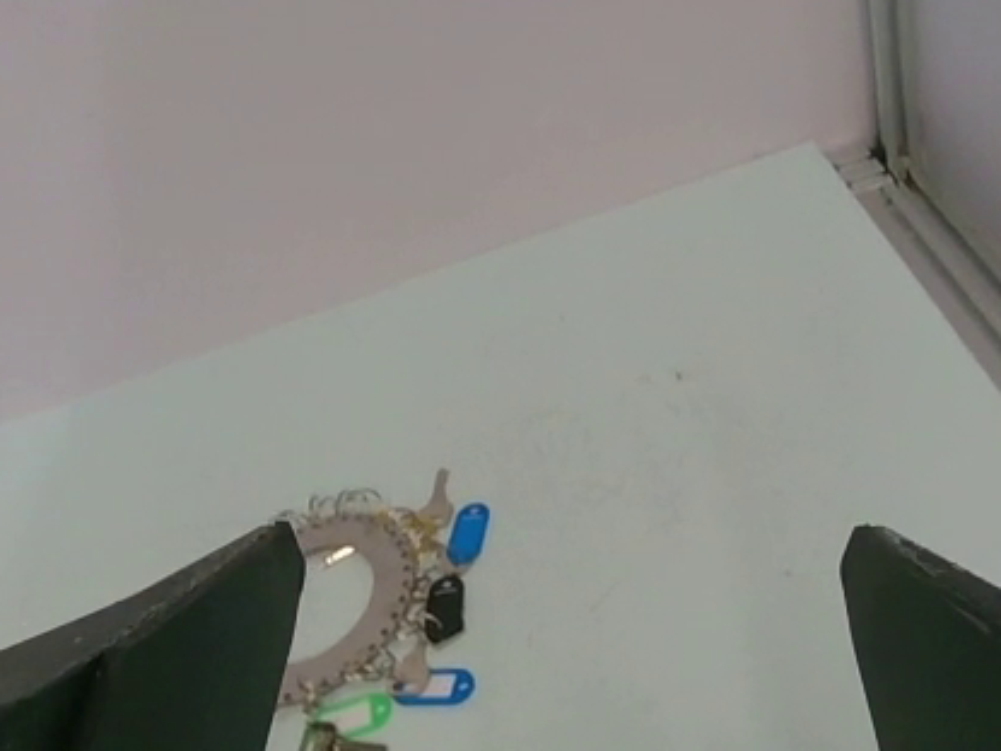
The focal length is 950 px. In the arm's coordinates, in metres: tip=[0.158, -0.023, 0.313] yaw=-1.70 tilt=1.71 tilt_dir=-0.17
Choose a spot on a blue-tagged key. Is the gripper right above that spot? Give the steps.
Blue-tagged key: pixel (466, 534)
Spot straight below the gripper: below the picture
Offset right in the picture ~ -0.162 m
Offset up in the picture ~ 0.287 m
Picture right, in the arm's axes = (cos(yaw), sin(yaw)) = (cos(-1.70), sin(-1.70)) = (-0.129, -0.992)
Picture up, in the arm's axes = (-sin(yaw), cos(yaw)) = (0.992, -0.129)
Move = offset right * picture right + offset up * picture up = -0.162 * (-0.129, -0.992) + 0.287 * (0.992, -0.129) = (0.306, 0.124) m
Goal = tip + move = (0.158, -0.023) + (0.306, 0.124) = (0.464, 0.101) m
Distance to move = sqrt(0.306**2 + 0.124**2) = 0.330 m
Lined up (within 0.02 m)? 0.330 >= 0.02, so no
